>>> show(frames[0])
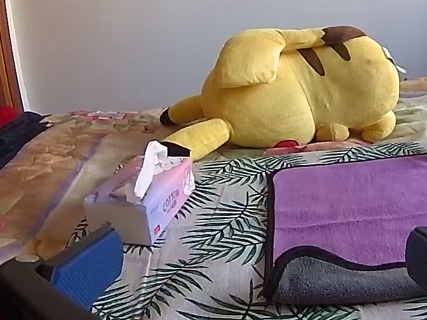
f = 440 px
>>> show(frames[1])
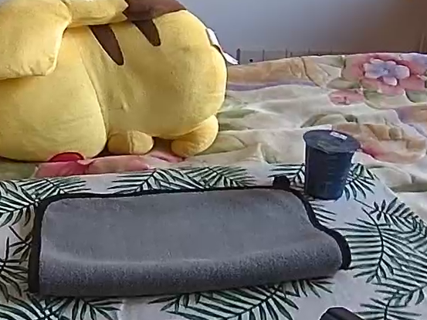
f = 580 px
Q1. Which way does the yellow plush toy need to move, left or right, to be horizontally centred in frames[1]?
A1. Right

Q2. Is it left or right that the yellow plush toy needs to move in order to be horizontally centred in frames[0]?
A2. Left

